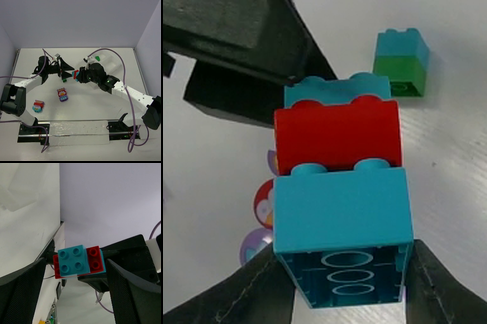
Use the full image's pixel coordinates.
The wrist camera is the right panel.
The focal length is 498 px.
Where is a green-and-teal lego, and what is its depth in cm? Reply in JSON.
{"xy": [401, 61], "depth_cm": 35.3}
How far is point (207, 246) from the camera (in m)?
0.420
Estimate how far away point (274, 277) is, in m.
0.118
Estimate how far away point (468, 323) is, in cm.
8.4
